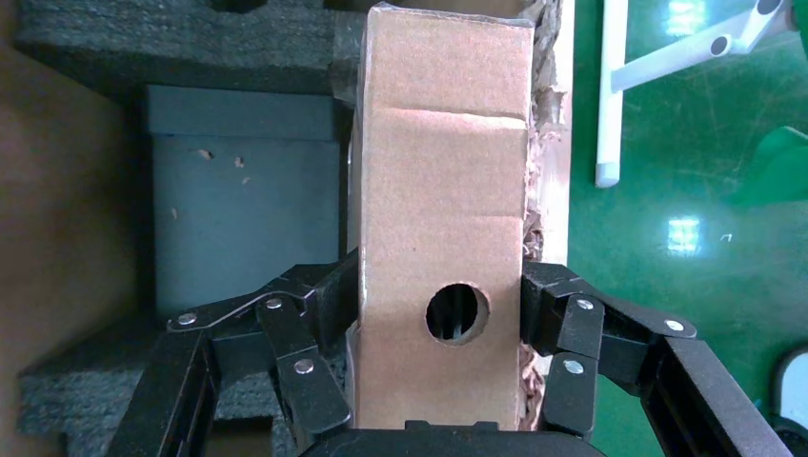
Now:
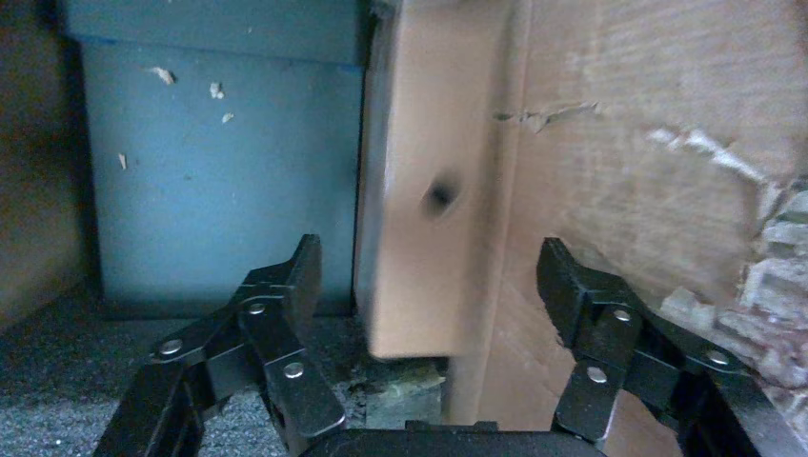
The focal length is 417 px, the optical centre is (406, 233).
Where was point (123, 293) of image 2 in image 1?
[171, 306]
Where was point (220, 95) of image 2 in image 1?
[241, 165]
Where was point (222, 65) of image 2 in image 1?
[243, 146]
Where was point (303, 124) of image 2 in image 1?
[299, 182]
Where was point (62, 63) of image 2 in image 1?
[134, 150]
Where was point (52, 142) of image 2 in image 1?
[125, 204]
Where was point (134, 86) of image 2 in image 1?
[185, 162]
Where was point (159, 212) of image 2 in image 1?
[198, 248]
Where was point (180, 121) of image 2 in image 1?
[214, 184]
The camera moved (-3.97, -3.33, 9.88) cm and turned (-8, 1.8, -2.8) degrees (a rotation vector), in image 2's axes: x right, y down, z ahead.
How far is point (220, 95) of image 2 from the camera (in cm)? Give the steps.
Same point in image 1: (241, 165)
Lens distortion: small
With the camera's turn undone = (241, 165) rotated by (8, -1.8, 2.8) degrees = (225, 93)
Parallax in x = 225 - 220 = 5 px, too small to triangulate
Estimated depth ~ 25.0 cm
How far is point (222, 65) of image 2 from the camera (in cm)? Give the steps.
Same point in image 1: (243, 146)
Lens distortion: small
With the camera's turn undone = (243, 146) rotated by (8, -1.8, 2.8) degrees = (227, 73)
Parallax in y = 73 - 65 = 8 px, too small to triangulate
Estimated depth ~ 24.5 cm
